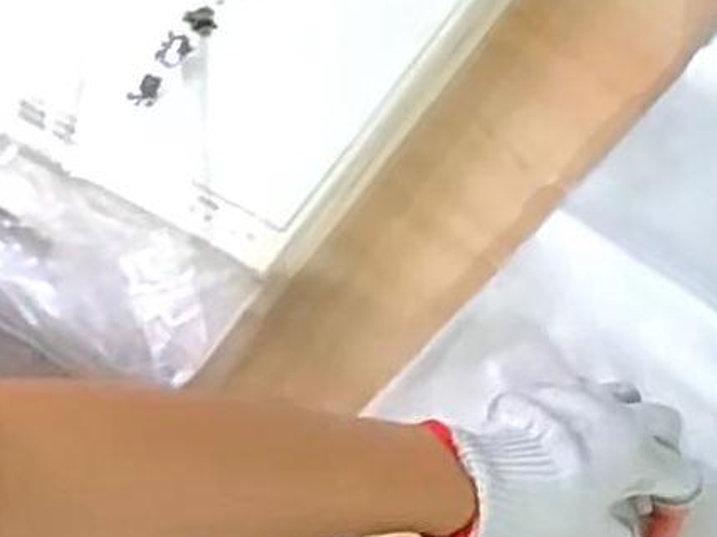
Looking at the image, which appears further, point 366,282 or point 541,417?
point 366,282

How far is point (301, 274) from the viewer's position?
637 millimetres

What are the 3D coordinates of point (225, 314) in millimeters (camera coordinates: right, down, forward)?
(-70, 26, 607)

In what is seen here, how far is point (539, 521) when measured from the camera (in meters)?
0.48

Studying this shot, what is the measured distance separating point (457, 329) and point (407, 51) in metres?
0.18

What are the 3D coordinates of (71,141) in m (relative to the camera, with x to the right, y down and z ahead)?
(-0.159, -0.068, 0.664)

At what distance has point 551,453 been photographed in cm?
48.2

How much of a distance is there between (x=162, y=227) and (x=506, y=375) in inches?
8.02

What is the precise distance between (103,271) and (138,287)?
2.1 centimetres

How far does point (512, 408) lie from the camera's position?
1.701 feet

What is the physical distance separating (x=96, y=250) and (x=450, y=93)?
23.0 centimetres

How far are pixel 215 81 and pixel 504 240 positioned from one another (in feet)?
0.62

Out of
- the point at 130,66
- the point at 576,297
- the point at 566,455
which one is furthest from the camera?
the point at 130,66

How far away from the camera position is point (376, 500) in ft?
1.47

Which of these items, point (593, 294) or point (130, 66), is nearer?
point (593, 294)

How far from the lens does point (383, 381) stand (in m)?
0.59

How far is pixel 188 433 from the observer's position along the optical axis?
414 mm

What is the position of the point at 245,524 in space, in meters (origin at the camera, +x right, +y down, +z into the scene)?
(-0.044, 0.100, 0.433)

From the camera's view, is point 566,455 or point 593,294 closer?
point 566,455

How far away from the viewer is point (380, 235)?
2.131ft

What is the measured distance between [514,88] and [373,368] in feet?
0.69

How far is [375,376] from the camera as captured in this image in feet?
1.96

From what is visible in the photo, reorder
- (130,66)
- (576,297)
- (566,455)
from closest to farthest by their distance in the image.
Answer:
(566,455)
(576,297)
(130,66)
